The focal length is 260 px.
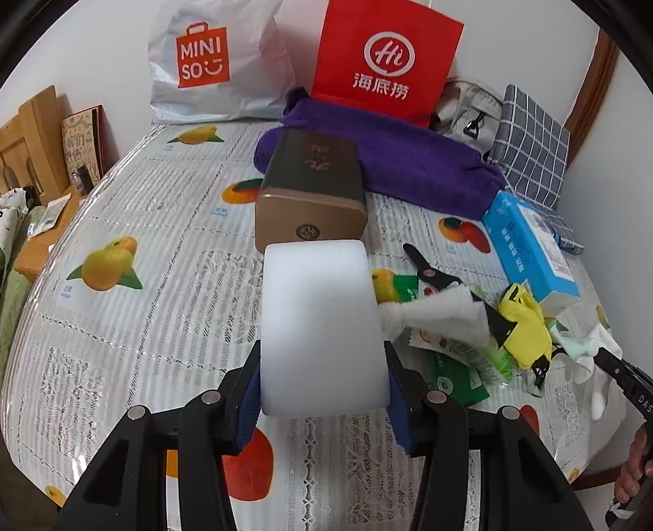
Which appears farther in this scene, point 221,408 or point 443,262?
point 443,262

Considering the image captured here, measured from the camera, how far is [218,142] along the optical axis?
1.029 ft

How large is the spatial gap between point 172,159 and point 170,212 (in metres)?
0.11

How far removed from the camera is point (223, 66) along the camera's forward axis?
262 mm

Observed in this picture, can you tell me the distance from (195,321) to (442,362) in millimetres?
184

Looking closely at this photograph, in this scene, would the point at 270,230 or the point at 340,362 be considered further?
the point at 270,230

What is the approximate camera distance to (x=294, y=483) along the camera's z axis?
11.3 centimetres

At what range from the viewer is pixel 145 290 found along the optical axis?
0.554 feet

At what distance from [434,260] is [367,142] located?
23.4 cm

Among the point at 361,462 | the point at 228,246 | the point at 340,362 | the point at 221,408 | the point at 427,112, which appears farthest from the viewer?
the point at 427,112

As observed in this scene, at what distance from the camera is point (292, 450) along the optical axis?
0.13 metres

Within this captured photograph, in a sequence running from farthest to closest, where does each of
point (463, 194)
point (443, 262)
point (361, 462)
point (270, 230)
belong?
point (463, 194), point (443, 262), point (270, 230), point (361, 462)

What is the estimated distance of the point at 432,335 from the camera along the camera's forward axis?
0.561ft

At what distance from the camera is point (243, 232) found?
22.4 centimetres

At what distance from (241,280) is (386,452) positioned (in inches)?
6.36

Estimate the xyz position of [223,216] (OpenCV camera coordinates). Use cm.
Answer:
(-9.7, -4.7, 23.1)

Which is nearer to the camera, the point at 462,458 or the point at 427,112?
the point at 462,458

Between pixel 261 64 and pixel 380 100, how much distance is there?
0.21 meters

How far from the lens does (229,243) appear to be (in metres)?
0.21

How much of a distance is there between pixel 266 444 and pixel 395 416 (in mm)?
93

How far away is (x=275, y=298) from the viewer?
0.11 m

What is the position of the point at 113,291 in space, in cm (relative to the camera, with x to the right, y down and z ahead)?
(-17.2, 1.8, 16.0)

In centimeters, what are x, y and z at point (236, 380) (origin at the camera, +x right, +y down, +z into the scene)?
(-3.2, 4.1, 8.2)
